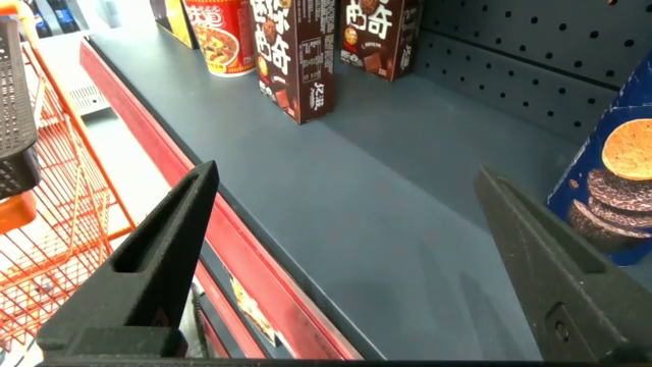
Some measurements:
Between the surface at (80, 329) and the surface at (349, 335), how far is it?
About 7.0 inches

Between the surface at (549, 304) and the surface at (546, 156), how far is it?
About 11.2 inches

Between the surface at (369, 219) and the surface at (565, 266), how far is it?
About 7.5 inches

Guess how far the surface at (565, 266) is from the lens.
About 3.1 inches

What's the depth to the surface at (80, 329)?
About 2.4 inches

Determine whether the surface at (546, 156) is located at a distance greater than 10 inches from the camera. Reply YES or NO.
YES

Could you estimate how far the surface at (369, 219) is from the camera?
About 10.5 inches

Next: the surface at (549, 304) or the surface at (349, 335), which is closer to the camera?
The surface at (549, 304)

